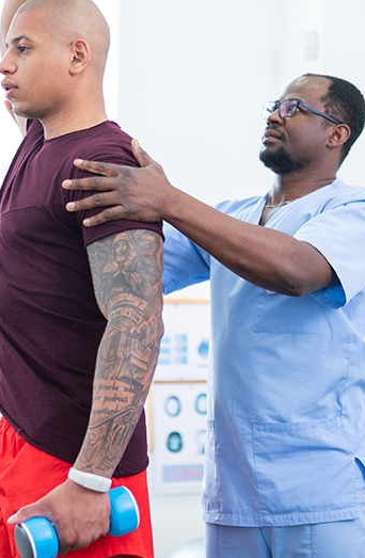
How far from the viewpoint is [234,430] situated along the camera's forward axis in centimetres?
168

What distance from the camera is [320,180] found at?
1.87m

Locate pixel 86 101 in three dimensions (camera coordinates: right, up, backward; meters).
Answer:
(-0.13, 0.25, -1.40)

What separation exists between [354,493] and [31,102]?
810 mm

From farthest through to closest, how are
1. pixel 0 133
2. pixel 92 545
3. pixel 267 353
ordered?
pixel 0 133, pixel 267 353, pixel 92 545

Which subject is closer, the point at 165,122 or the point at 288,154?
the point at 288,154

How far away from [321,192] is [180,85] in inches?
79.7

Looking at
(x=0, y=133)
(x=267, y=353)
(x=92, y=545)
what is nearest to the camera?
(x=92, y=545)

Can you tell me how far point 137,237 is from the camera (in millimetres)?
1256

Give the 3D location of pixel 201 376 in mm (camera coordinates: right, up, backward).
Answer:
(67, -344, -3580)

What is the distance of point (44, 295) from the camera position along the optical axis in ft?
4.34

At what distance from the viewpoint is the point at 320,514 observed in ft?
5.29

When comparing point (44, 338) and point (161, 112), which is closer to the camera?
point (44, 338)

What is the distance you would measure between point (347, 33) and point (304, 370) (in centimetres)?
224

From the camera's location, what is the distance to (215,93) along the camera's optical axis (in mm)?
3769

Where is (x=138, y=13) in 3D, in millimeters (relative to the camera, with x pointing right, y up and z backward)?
(-165, 988, -3705)

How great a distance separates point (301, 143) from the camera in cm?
185

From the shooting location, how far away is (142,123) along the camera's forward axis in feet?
12.0

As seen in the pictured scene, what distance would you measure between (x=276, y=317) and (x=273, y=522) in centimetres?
33

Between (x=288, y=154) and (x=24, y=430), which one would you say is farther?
(x=288, y=154)

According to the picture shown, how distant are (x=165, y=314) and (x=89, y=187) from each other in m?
2.31

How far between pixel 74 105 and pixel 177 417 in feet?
7.44

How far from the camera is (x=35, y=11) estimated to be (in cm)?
141
